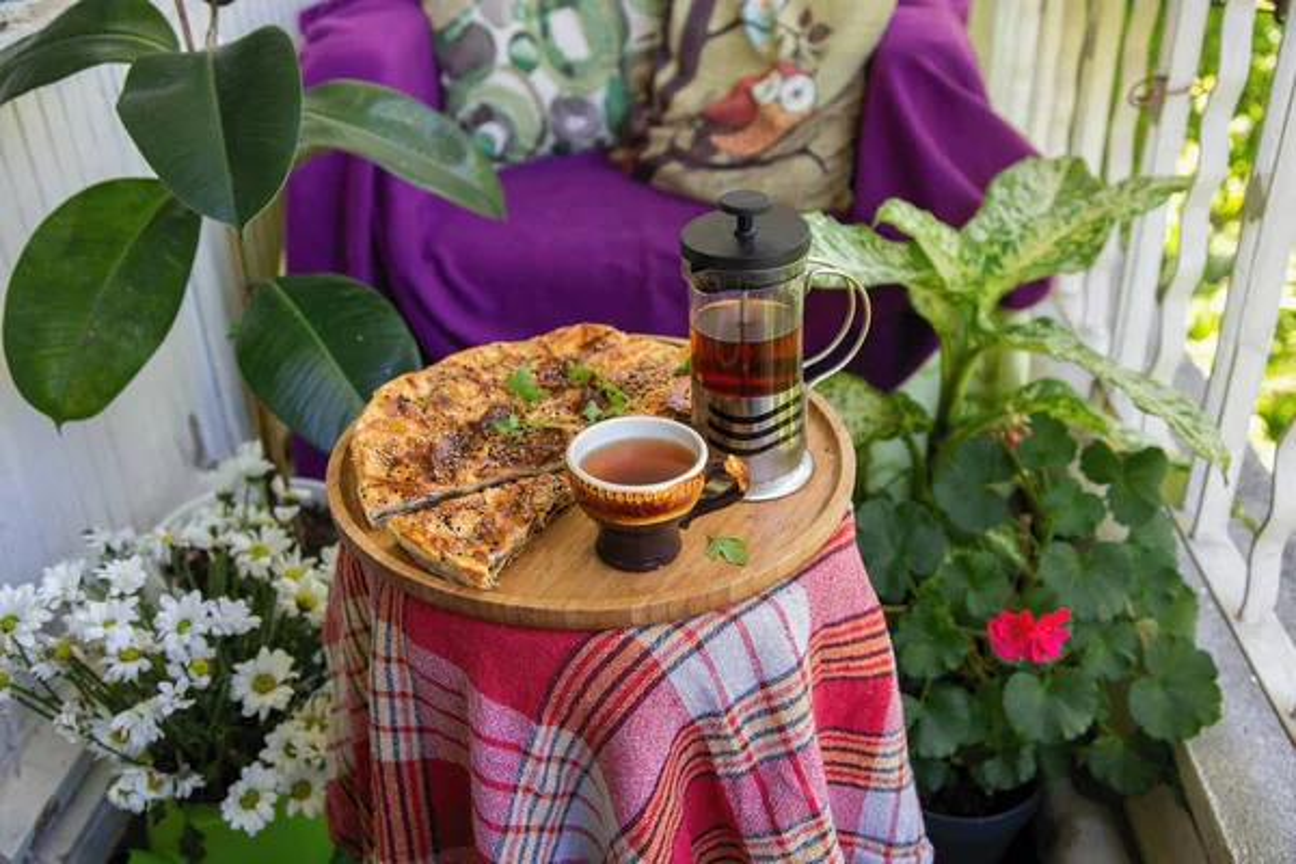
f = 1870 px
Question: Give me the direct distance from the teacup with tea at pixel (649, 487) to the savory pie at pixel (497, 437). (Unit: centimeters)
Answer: 17 cm

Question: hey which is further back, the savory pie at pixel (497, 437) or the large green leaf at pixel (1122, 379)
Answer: the large green leaf

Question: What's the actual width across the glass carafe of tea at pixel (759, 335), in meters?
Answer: 0.11 m

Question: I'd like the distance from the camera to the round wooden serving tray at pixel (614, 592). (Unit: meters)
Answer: 1.08 m

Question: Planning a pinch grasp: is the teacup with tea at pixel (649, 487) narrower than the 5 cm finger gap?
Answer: no

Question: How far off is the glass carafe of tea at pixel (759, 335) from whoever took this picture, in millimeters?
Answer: 1130 mm

